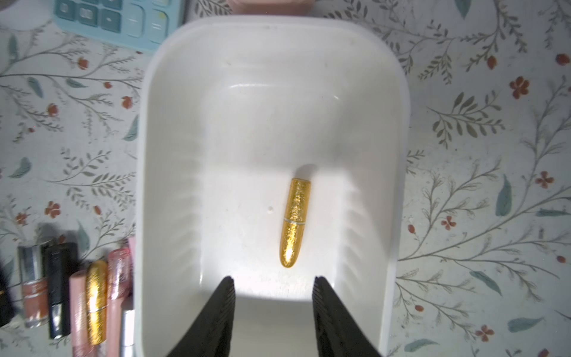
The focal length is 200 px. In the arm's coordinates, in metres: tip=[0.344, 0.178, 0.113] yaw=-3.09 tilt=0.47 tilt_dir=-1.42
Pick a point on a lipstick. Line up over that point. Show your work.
Lipstick: pixel (293, 222)
Spot straight below the gripper: (282, 235)
Gap right in the picture: about 0.010 m
Gap up in the picture: about 0.013 m
Picture right, in the arm's axes = (cos(yaw), sin(yaw)) = (cos(-3.09), sin(-3.09)) = (-0.999, -0.052)
Picture up, in the arm's axes = (-sin(yaw), cos(yaw)) = (0.052, -0.999)
Move = gap right * picture right + gap up * picture up = 0.010 * (-0.999, -0.052) + 0.013 * (0.052, -0.999) = (-0.009, -0.014) m
New position = tip + move = (0.344, 0.178) + (-0.009, -0.014) = (0.335, 0.164) m
Length of the move = sqrt((-0.009)^2 + (-0.014)^2) = 0.017 m
Lined up already (within 0.02 m)? 0.017 < 0.02, so yes
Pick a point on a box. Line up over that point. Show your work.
Box: pixel (173, 139)
Spot straight below the gripper: (282, 235)
Gap right in the picture: about -0.081 m
Gap up in the picture: about 0.075 m
Picture right, in the arm's axes = (cos(yaw), sin(yaw)) = (cos(-3.09), sin(-3.09)) = (-0.999, -0.052)
Picture up, in the arm's axes = (-sin(yaw), cos(yaw)) = (0.052, -0.999)
Move = gap right * picture right + gap up * picture up = -0.081 * (-0.999, -0.052) + 0.075 * (0.052, -0.999) = (0.085, -0.071) m
New position = tip + move = (0.344, 0.178) + (0.085, -0.071) = (0.429, 0.107) m
Length of the move = sqrt(0.085^2 + (-0.071)^2) = 0.111 m
Lined up already (within 0.02 m)? 0.111 >= 0.02, so no
